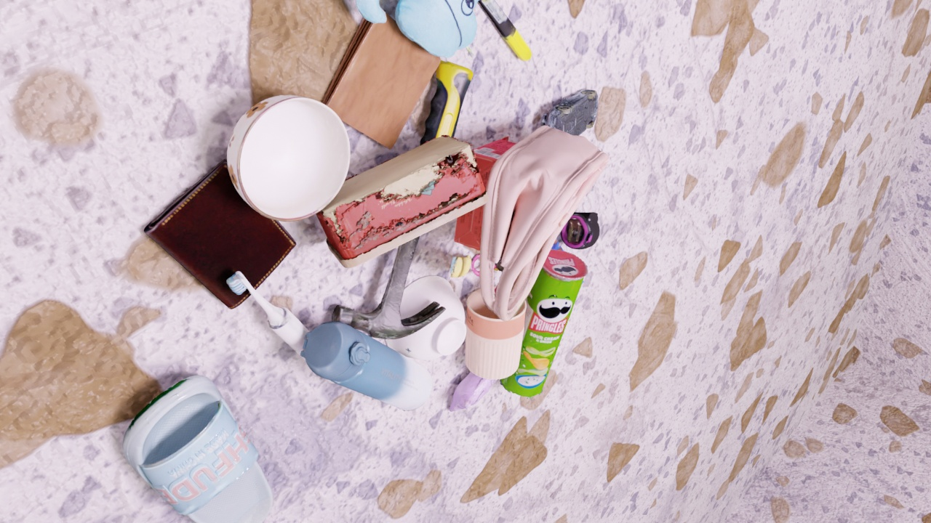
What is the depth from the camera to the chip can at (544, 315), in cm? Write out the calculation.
Edges: (569, 253), (515, 393)
True size parallel to the image plane ≈ 22.2 cm
Size in pixels = √((569 - 515)² + (393 - 253)²) = 150 px
Focal length ≈ 670 px
Depth = focal length × true size / size in pixels = 670 × 22.2 / 150 = 99.2 cm
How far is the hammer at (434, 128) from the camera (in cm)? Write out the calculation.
Edges: (471, 69), (359, 330)
True size parallel to the image plane ≈ 32.5 cm
Size in pixels = √((471 - 359)² + (330 - 69)²) = 284 px
Depth = focal length × true size / size in pixels = 670 × 32.5 / 284 = 76.7 cm
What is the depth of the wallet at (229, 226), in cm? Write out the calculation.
Edges: (182, 193), (267, 278)
True size parallel to the image plane ≈ 11.3 cm
Size in pixels = √((267 - 182)² + (278 - 193)²) = 120 px
Depth = focal length × true size / size in pixels = 670 × 11.3 / 120 = 63.1 cm
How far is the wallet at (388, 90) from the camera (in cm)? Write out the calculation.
Edges: (399, 28), (345, 123)
True size parallel to the image plane ≈ 11.2 cm
Size in pixels = √((399 - 345)² + (123 - 28)²) = 109 px
Depth = focal length × true size / size in pixels = 670 × 11.2 / 109 = 68.8 cm
